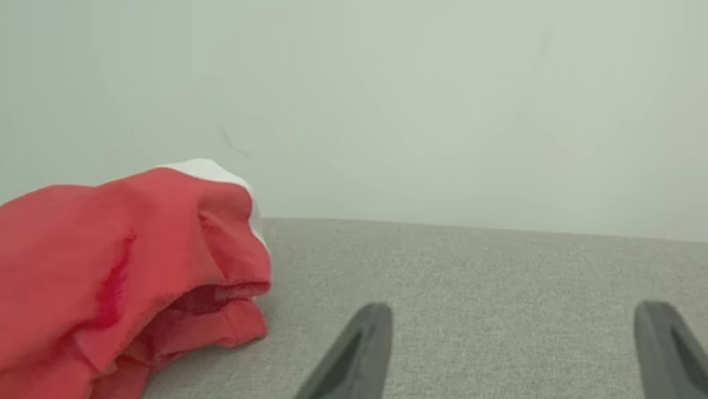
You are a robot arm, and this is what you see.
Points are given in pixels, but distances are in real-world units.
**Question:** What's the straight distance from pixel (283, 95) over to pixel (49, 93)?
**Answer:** 0.242 meters

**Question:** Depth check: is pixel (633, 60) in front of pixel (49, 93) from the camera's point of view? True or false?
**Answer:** True

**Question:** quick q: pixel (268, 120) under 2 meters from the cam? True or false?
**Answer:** True

